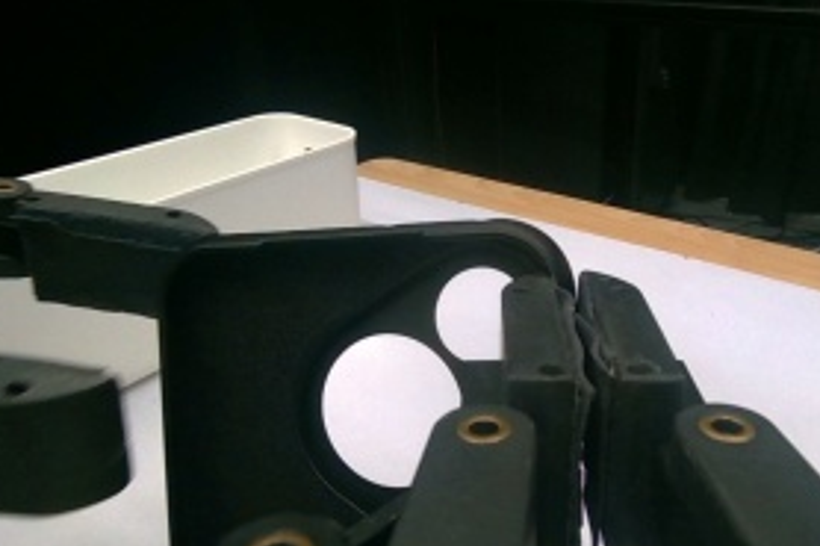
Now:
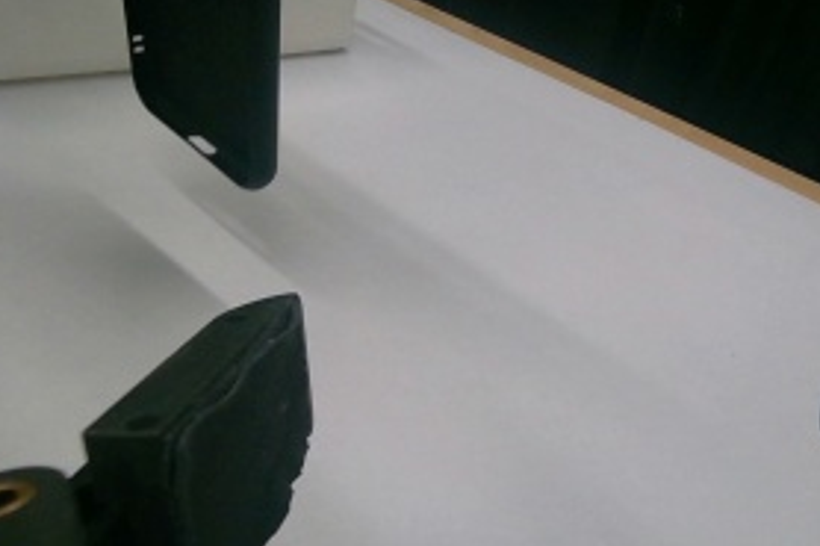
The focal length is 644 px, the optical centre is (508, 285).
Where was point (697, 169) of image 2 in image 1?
[768, 308]
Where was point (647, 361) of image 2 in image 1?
out of view
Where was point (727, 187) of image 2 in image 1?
[809, 324]
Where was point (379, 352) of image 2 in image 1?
out of view
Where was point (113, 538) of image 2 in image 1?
on the gripper
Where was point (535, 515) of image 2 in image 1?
out of view
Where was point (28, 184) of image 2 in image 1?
out of view
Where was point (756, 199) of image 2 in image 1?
out of view
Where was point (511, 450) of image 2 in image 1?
out of view
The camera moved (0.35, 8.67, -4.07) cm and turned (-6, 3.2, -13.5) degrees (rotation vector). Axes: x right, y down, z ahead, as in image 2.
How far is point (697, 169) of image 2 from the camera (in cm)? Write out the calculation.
Same point in image 1: (768, 308)
Lens distortion: small
Corrected for the turn = (768, 308) rotated by (6, -3.2, 13.5) degrees = (722, 296)
Parallax in y = 296 − 169 = 127 px
Pixels from centre = 296 − 285 = 11 px
Depth = (focal length × move down − pixels from centre × move ahead) ÷ parallax = (644 × 8.67 − 11 × (-4.07)) ÷ 127 = (5583.48 − (-44.77)) ÷ 127 = 5628.25 ÷ 127 = 44.3 cm
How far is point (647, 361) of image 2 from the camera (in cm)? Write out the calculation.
Same point in image 1: out of view, so can't triangulate
Depth by eye ≈ 26.3 cm
